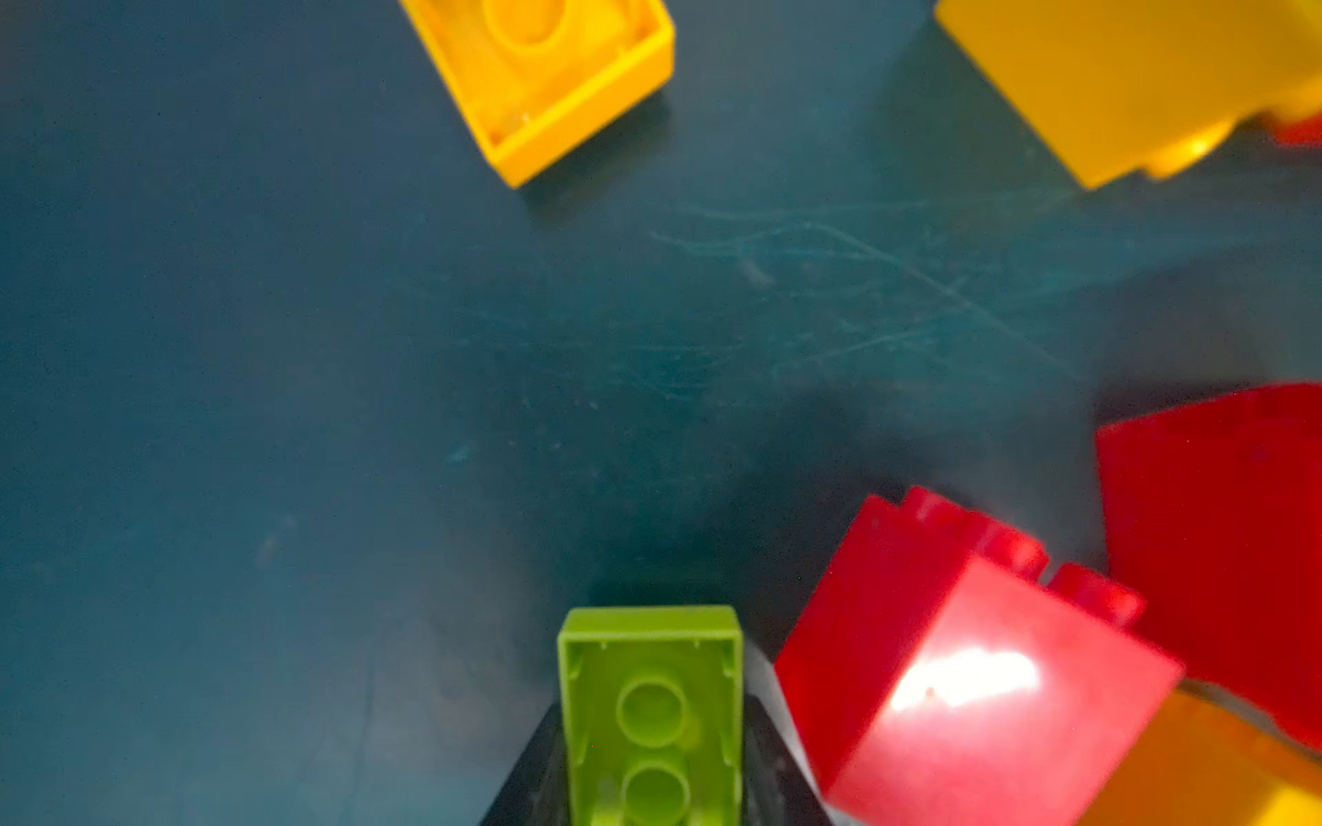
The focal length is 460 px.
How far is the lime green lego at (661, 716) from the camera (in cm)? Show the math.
Actual size ≈ 3.1 cm
Endpoints: (563, 716), (741, 716)
Size in pixels = 741 - 563 = 178 px
Depth = focal length * actual size / size in pixels = 460 * 3.1 / 178 = 8.0 cm
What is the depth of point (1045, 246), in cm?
8.1
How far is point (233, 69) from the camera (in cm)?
8.4
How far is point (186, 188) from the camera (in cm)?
8.7
